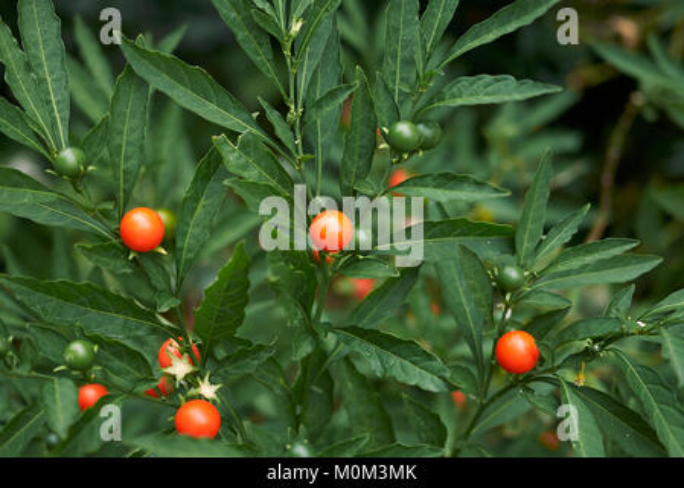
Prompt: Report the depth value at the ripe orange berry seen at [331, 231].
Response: Roughly 36.3 cm

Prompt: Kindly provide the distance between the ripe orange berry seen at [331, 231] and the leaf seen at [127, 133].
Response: Roughly 7.9 cm

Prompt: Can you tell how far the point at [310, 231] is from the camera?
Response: Roughly 37.1 cm

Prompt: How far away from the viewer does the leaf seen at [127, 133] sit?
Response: Roughly 38.2 cm

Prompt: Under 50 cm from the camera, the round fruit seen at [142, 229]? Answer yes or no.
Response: Yes

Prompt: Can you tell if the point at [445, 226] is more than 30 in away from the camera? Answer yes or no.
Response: No

